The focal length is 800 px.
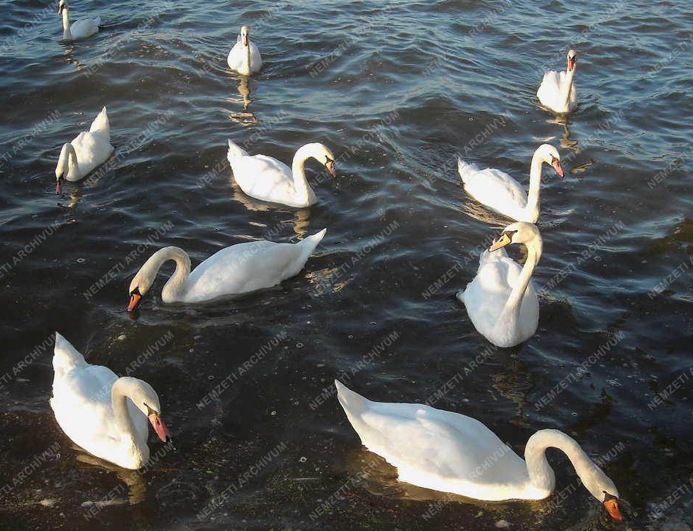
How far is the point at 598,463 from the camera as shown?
6972 millimetres

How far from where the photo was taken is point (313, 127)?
13.4 metres

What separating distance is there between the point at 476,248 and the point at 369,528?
4.96 metres

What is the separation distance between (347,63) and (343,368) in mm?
9222

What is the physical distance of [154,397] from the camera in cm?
643

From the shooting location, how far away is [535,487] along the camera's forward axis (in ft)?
21.3

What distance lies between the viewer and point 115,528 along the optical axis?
6.19 meters

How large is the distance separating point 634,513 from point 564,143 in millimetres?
8170

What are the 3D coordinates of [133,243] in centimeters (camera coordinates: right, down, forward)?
(-272, -28, 1017)

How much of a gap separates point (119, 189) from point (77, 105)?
3453 mm

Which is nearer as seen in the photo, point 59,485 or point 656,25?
point 59,485

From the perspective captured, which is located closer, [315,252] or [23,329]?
[23,329]

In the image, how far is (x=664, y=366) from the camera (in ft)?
27.2

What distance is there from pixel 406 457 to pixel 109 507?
243 cm

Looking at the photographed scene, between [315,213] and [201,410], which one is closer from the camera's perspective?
[201,410]

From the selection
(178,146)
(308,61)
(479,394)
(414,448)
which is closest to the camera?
(414,448)

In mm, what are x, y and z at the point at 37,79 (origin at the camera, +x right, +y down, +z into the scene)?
(-5728, -3445, 14745)

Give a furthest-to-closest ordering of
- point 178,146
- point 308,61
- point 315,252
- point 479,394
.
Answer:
1. point 308,61
2. point 178,146
3. point 315,252
4. point 479,394

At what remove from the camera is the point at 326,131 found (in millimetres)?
13200

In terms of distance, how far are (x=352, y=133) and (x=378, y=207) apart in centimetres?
243

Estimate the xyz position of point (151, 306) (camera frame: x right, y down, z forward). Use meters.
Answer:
(-2.24, 0.47, 9.12)

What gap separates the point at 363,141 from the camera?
1296 cm

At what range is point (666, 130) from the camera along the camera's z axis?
13.8 meters
